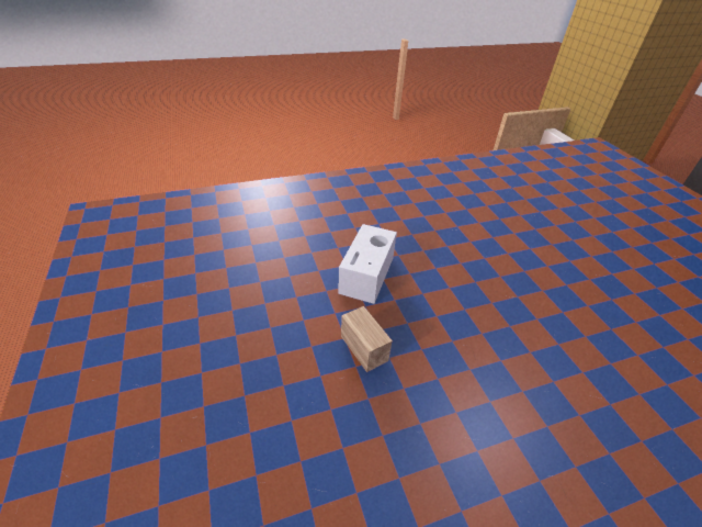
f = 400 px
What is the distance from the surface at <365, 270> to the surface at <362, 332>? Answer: roughly 9.3cm
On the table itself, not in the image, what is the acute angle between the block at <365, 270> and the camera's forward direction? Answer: roughly 17 degrees
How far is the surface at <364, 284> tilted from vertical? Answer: roughly 0 degrees
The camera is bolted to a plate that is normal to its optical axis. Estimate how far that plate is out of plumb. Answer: roughly 42 degrees
